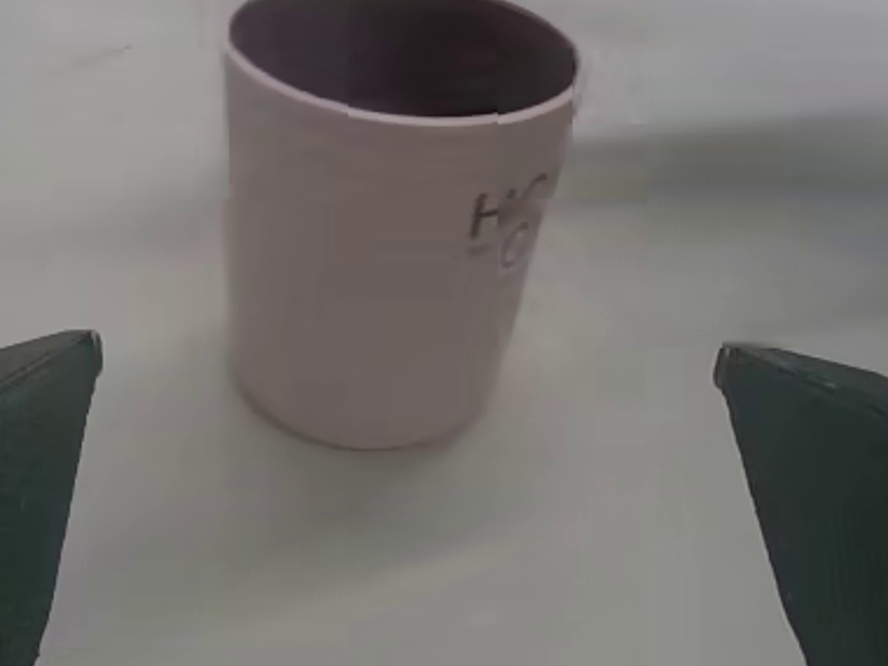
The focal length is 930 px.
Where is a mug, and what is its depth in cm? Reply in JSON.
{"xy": [403, 206], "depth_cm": 18.3}
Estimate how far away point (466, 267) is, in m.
0.197
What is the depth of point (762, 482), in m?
0.094
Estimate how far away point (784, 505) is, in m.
0.089
